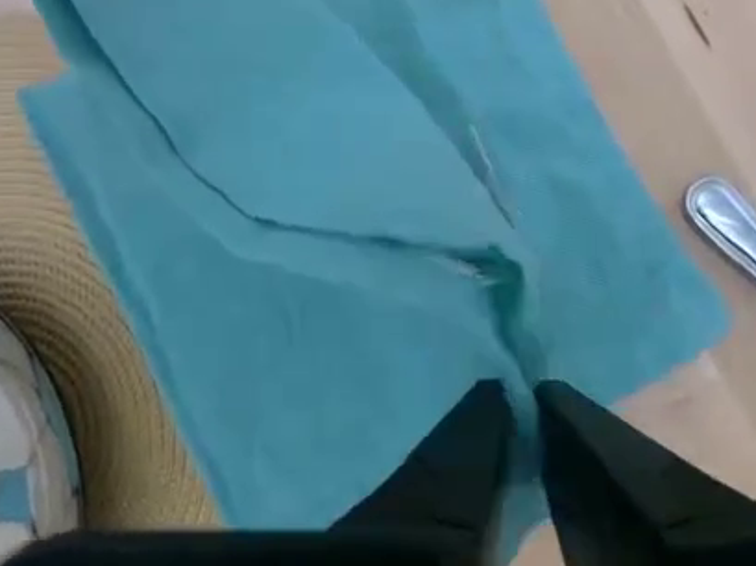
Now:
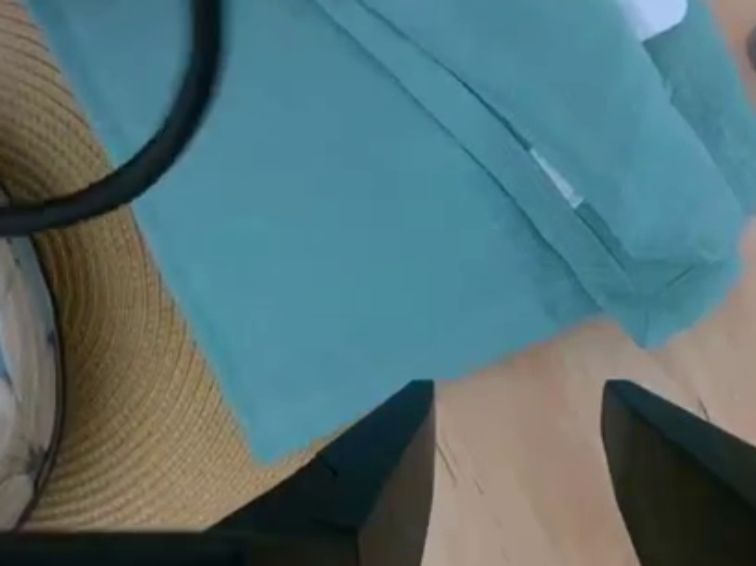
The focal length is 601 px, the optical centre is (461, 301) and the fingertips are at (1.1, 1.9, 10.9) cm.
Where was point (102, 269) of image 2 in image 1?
[125, 437]
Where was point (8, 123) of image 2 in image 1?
[48, 297]
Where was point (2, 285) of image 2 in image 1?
[32, 437]
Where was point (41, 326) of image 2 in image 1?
[67, 478]
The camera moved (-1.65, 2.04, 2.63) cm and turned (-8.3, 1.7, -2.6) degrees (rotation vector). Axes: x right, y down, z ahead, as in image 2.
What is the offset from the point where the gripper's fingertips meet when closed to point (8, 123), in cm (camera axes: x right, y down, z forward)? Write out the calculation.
Match in image 1: (48, 297)
Lens distortion: small
Corrected for the turn = (48, 297) rotated by (8.3, -1.7, 2.6) degrees = (18, 188)
Shift in y = 188 − 123 = 65 px
Pixels from centre = 188 − 301 = -113 px
Depth = (focal length × move down − pixels from centre × move ahead) ÷ shift = (601 × 2.04 − (-113) × 2.63) ÷ 65 = (1226.04 − (-297.19)) ÷ 65 = 1523.23 ÷ 65 = 23.4 cm
Right of the camera ≈ -17.9 cm
Down from the camera ≈ -7.1 cm
From the fingertips = (right, down, depth) − fingertips = (-17.9, -7.1, 23.4) − (1.1, 1.9, 10.9) = (-19.0, -9.0, 12.5) cm
Between the fingers? no
